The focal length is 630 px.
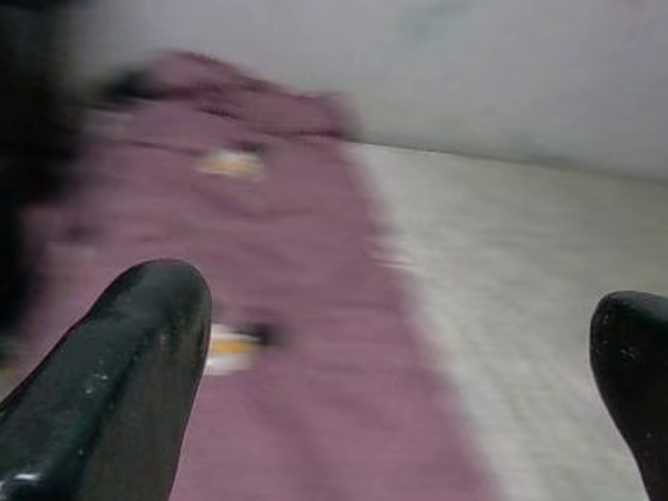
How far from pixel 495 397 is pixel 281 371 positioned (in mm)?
243

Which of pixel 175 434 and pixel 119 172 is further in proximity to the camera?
pixel 119 172

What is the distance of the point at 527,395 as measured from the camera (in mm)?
698

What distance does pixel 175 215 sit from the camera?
866 millimetres

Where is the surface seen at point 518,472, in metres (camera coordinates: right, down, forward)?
(0.180, 0.217, 0.594)

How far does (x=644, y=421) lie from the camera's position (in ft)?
0.280

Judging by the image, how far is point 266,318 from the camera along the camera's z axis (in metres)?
0.710

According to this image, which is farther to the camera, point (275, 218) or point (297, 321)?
point (275, 218)

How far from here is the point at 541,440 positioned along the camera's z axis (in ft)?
2.089

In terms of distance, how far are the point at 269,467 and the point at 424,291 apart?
0.399 metres

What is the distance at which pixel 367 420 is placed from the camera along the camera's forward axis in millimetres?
589

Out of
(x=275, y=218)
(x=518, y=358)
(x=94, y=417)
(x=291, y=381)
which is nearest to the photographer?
(x=94, y=417)

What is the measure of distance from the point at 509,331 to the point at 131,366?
2.570ft

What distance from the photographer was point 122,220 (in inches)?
33.06

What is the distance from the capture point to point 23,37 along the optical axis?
0.953 m

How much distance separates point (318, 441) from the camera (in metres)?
0.561

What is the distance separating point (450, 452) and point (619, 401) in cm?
50.2

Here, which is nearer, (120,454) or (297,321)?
(120,454)

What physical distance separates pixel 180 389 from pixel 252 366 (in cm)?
56.4

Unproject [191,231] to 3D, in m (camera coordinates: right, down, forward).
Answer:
(-0.190, -0.025, 0.845)

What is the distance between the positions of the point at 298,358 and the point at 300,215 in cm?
31.5

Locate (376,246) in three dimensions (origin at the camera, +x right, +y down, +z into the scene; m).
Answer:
(0.062, -0.005, 0.890)

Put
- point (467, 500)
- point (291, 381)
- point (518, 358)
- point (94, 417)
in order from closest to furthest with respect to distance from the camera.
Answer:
point (94, 417), point (467, 500), point (291, 381), point (518, 358)
